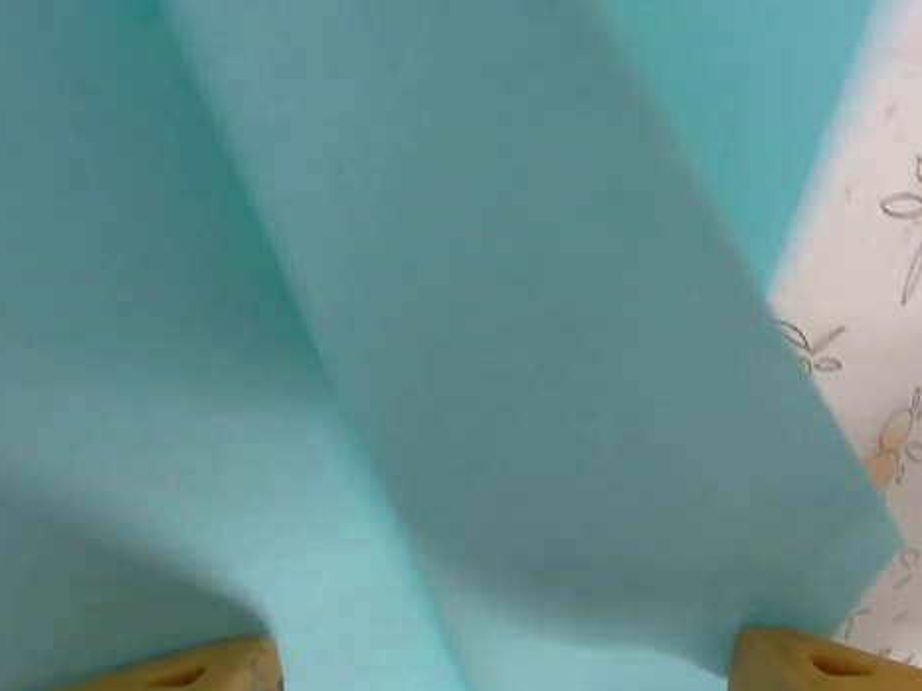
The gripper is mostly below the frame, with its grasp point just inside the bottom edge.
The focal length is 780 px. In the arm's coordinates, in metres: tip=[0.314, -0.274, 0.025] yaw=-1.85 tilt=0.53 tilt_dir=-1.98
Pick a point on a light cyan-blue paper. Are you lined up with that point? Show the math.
Light cyan-blue paper: pixel (115, 474)
Going straight down, the gripper lands at: (472, 627)
Gap right in the picture ≈ -0.033 m
Gap up in the picture ≈ 0.033 m
Picture right, in the arm's axes = (cos(yaw), sin(yaw)) = (cos(-1.85), sin(-1.85)) = (-0.276, -0.961)
Picture up, in the arm's axes = (-sin(yaw), cos(yaw)) = (0.961, -0.276)
Move = gap right × picture right + gap up × picture up = -0.033 × (-0.276, -0.961) + 0.033 × (0.961, -0.276) = (0.041, 0.023) m
Goal = tip + move = (0.314, -0.274) + (0.041, 0.023) = (0.355, -0.251) m
Length of the move = √(0.041² + 0.023²) = 0.047 m
Lined up (within 0.02 m)? 0.047 ≥ 0.02, so no
